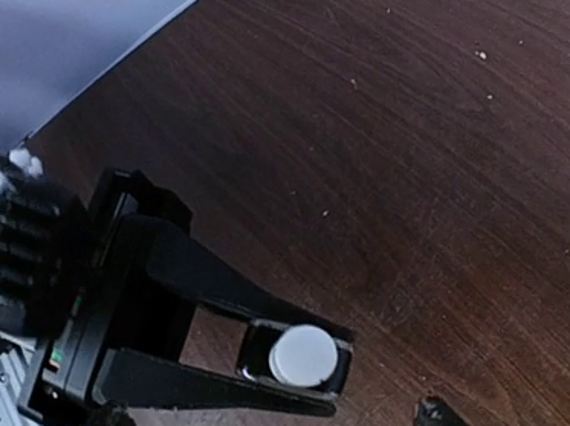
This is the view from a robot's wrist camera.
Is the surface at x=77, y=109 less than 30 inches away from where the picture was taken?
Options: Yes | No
Yes
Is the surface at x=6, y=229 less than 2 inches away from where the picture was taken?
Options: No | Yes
No
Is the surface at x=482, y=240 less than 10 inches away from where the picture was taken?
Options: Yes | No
No
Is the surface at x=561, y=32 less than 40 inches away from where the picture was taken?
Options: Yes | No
Yes
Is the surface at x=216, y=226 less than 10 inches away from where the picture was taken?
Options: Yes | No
No
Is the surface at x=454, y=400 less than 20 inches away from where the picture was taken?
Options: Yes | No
Yes
